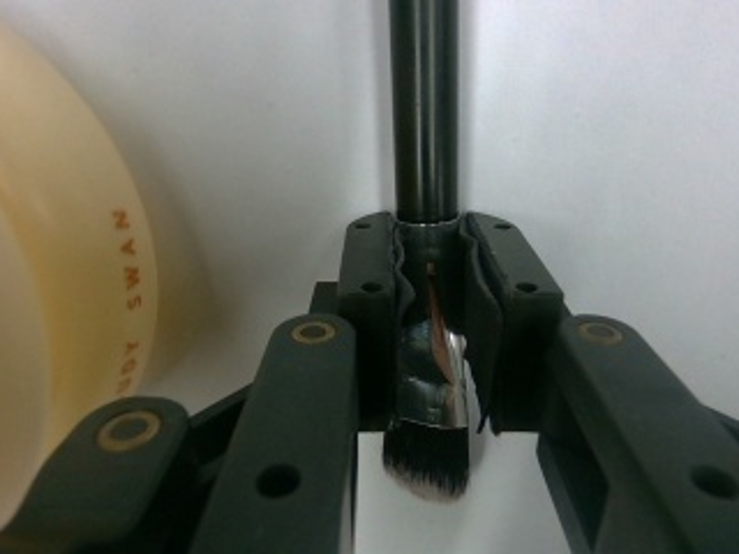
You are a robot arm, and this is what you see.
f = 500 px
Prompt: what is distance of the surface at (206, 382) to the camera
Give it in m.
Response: 0.12 m

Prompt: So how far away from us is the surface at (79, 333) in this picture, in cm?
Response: 8 cm

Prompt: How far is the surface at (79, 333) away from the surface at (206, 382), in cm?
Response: 4 cm

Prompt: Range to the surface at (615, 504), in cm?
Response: 6 cm

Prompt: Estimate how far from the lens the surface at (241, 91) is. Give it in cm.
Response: 10 cm

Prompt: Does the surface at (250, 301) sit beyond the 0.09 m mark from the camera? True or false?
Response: true

